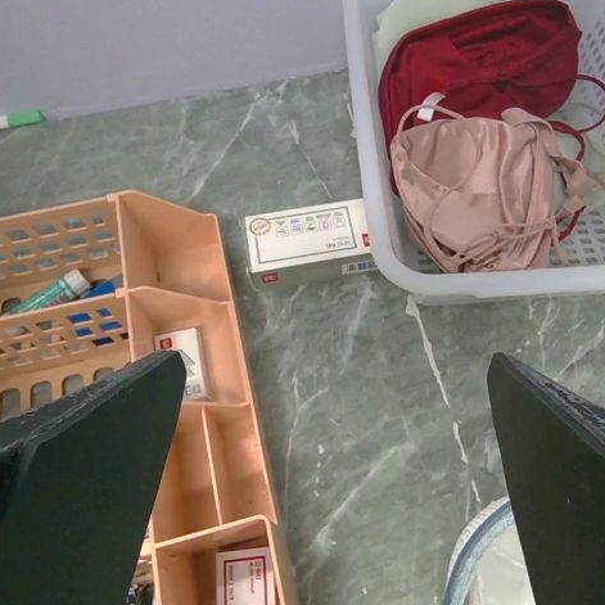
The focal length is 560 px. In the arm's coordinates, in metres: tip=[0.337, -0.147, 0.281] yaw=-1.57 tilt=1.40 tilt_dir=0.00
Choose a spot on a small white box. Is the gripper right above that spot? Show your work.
Small white box: pixel (243, 569)
Spot straight below the gripper: (347, 515)
Error right in the image ~ -0.065 m
Error up in the image ~ -0.036 m
Image right, in the arm's axes = (cos(yaw), sin(yaw)) = (cos(-1.57), sin(-1.57)) = (0.001, -1.000)
Image up, in the arm's axes = (-sin(yaw), cos(yaw)) = (1.000, 0.001)
Move = error right * image right + error up * image up = -0.065 * (0.001, -1.000) + (-0.036) * (1.000, 0.001) = (-0.036, 0.065) m
Goal = tip + move = (0.337, -0.147) + (-0.036, 0.065) = (0.301, -0.082) m
Distance to move = sqrt((-0.036)**2 + 0.065**2) = 0.074 m
Lined up (within 0.02 m)? 0.074 >= 0.02, so no
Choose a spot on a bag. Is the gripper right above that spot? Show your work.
Bag: pixel (477, 165)
Spot straight below the gripper: (347, 515)
Error right in the image ~ 0.104 m
Error up in the image ~ 0.263 m
Image right, in the arm's axes = (cos(yaw), sin(yaw)) = (cos(-1.57), sin(-1.57)) = (0.001, -1.000)
Image up, in the arm's axes = (-sin(yaw), cos(yaw)) = (1.000, 0.001)
Move = error right * image right + error up * image up = 0.104 * (0.001, -1.000) + 0.263 * (1.000, 0.001) = (0.263, -0.104) m
Goal = tip + move = (0.337, -0.147) + (0.263, -0.104) = (0.600, -0.251) m
Distance to move = sqrt(0.263**2 + (-0.104)**2) = 0.283 m
Lined up (within 0.02 m)? 0.283 >= 0.02, so no
